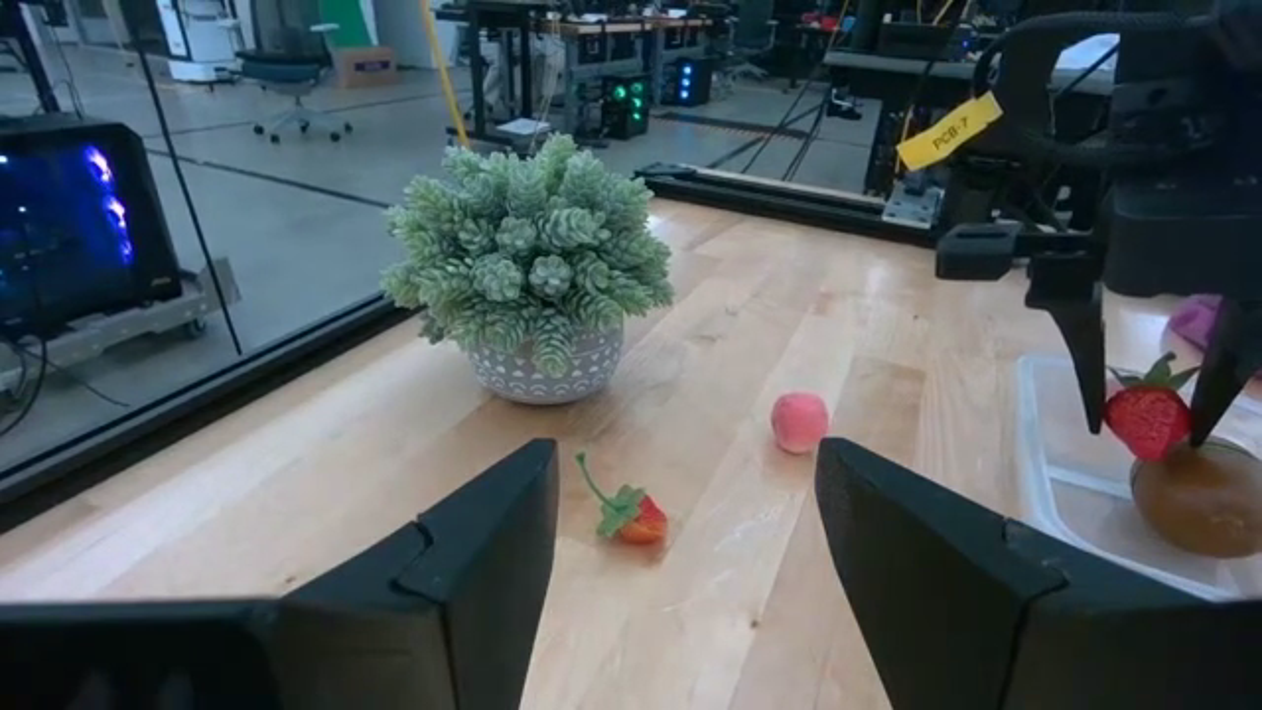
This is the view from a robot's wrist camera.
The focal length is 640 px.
What's the actual width across the pink-red ball, in inches?
Around 1.2 inches.
What is the direct line distance between the strawberry at (x=633, y=521) and the pink-red ball at (x=799, y=413), in inches?
Around 4.6 inches.
